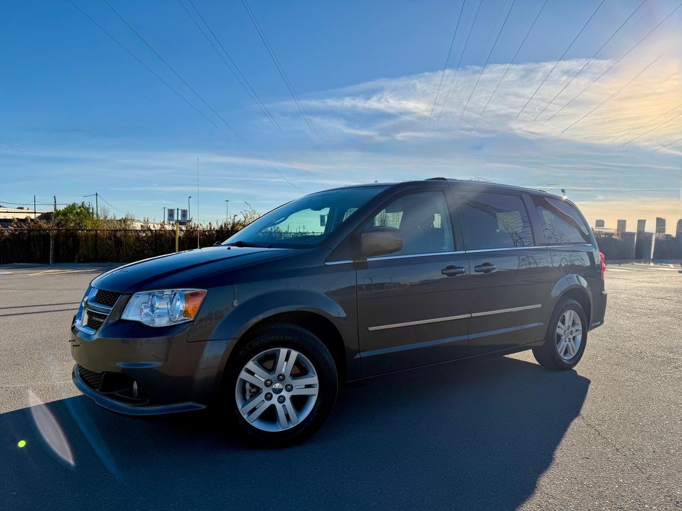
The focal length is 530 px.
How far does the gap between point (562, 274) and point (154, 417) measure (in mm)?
4130

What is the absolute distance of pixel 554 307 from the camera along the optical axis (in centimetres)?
541

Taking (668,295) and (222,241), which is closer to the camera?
(222,241)

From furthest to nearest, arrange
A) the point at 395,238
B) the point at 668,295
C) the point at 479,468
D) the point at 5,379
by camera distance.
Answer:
the point at 668,295, the point at 5,379, the point at 395,238, the point at 479,468

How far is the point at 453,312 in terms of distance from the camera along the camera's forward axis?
441 cm

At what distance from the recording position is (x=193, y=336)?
10.8ft

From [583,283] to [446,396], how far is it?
2154 mm

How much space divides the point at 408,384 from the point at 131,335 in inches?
108

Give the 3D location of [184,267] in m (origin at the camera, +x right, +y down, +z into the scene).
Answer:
(-1.07, 0.08, 3.64)

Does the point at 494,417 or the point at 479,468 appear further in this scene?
the point at 494,417

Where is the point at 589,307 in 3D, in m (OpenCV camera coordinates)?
(2.72, 0.57, 5.85)

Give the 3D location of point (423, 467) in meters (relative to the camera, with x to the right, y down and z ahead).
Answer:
(0.51, 1.31, 3.29)

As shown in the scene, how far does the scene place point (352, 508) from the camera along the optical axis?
281cm

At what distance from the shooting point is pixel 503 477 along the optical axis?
3.18 meters

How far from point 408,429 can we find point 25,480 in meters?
2.46

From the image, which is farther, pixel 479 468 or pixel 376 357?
pixel 376 357

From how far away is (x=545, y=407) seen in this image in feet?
14.6

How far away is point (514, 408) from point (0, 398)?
14.0 feet

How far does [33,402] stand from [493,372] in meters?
4.28

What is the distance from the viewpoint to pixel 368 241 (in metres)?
3.81

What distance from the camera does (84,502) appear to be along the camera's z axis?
2.82 meters

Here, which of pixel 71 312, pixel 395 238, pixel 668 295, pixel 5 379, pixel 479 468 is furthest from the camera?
pixel 668 295

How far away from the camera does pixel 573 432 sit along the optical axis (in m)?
3.90
